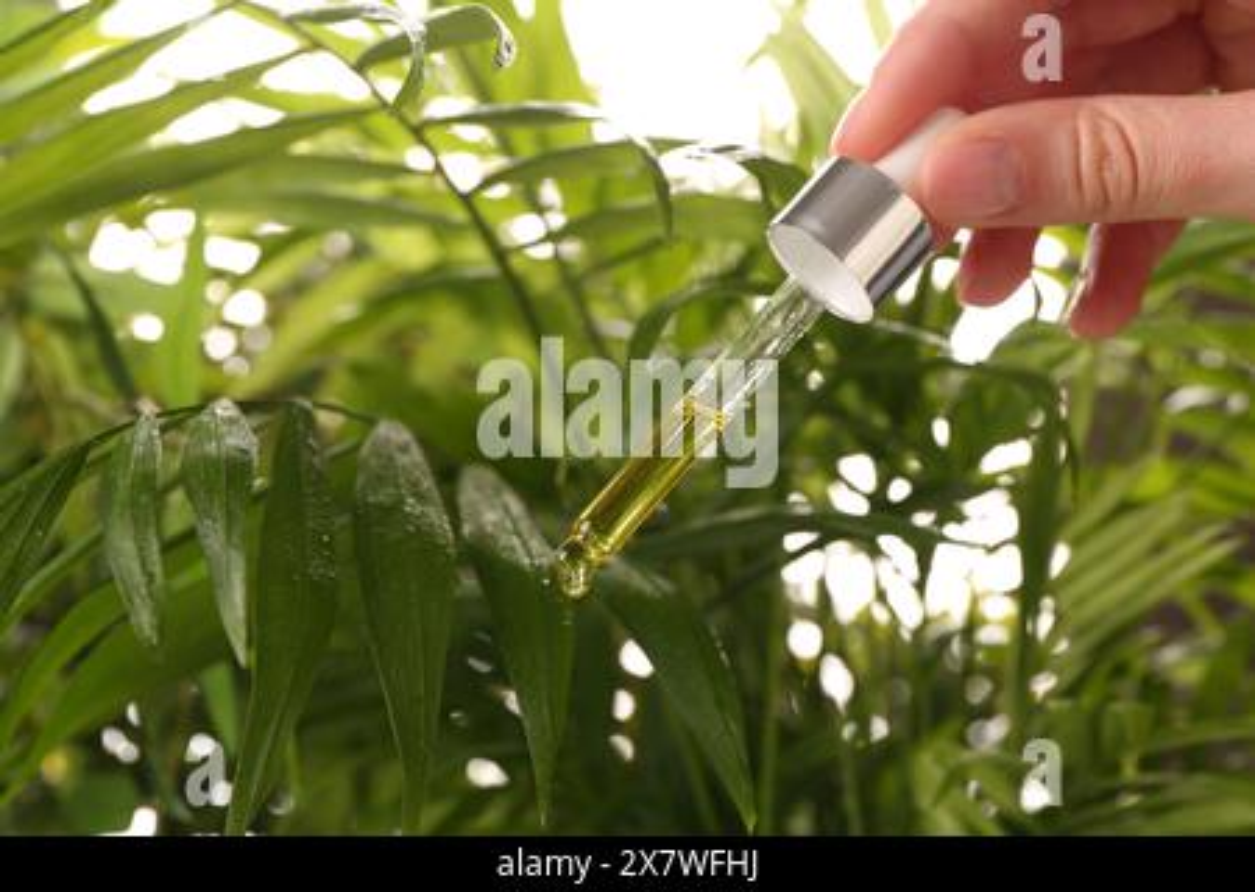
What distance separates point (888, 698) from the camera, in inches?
22.2 in
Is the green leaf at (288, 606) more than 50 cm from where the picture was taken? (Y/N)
N
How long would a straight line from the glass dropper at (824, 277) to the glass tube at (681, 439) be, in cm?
3.1 cm
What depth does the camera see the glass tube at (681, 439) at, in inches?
15.7 in
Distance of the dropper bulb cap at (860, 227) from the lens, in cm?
38.0 cm
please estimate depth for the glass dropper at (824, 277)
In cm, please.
38.7 cm
